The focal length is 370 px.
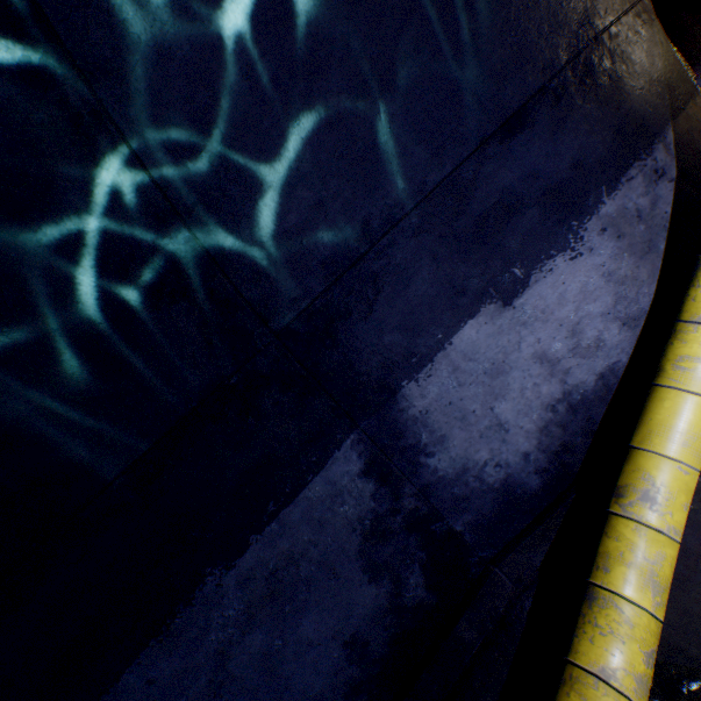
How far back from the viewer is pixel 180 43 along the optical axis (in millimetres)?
1757

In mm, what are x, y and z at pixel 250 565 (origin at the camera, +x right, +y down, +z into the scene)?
(-696, 1493, 2599)

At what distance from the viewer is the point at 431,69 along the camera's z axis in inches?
95.4

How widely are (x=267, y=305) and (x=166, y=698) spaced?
255 centimetres

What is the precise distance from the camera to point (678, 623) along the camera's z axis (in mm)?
2375

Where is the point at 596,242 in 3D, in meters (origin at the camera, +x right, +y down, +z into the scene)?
(1.89, -0.83, 2.88)

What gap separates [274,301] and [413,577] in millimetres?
2353

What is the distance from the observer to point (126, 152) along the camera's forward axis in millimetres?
1895

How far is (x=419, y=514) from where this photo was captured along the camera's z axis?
9.79 feet

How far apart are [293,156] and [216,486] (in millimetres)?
2260

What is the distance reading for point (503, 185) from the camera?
2.78 metres

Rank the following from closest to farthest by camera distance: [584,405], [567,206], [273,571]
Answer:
[273,571] → [567,206] → [584,405]

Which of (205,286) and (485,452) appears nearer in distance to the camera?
(205,286)

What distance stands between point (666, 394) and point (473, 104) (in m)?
2.39

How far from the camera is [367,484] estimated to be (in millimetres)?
2894

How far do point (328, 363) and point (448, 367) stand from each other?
95 centimetres

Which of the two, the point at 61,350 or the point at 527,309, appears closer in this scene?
the point at 61,350

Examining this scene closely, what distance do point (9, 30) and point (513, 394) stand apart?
136 inches

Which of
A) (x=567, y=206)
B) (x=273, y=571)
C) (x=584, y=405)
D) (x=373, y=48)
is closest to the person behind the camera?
(x=373, y=48)

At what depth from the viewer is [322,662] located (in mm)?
2665

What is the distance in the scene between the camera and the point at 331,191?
8.32 feet

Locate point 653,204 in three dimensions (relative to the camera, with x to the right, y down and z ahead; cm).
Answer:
(234, -113, 290)

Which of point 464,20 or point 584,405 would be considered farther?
point 584,405
